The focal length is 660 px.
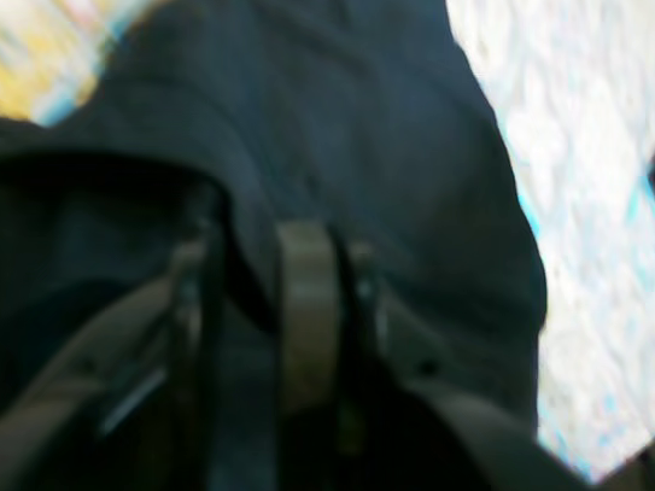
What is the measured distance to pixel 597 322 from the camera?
18.06 inches

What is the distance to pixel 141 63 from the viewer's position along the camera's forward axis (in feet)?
0.635

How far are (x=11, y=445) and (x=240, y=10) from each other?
18.4 centimetres

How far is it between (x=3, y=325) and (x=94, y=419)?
88 mm

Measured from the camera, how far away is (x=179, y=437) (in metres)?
0.090

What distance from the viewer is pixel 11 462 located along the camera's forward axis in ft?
0.215

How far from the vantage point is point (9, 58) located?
0.169m

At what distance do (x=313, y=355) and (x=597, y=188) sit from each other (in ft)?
1.434

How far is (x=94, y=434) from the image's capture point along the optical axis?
7.5cm

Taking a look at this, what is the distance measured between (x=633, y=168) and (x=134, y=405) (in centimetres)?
54.2

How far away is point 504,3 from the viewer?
39.6 cm

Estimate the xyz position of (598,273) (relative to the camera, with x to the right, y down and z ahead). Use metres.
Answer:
(0.185, 0.021, 0.468)

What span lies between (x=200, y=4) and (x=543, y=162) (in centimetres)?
26.4

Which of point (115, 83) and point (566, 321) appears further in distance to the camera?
point (566, 321)

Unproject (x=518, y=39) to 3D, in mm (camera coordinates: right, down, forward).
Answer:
(109, -118, 405)

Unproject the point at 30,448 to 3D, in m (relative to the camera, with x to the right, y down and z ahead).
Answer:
(-0.033, 0.022, 0.068)

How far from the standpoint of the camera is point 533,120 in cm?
41.3

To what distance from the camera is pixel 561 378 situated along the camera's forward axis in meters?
0.402
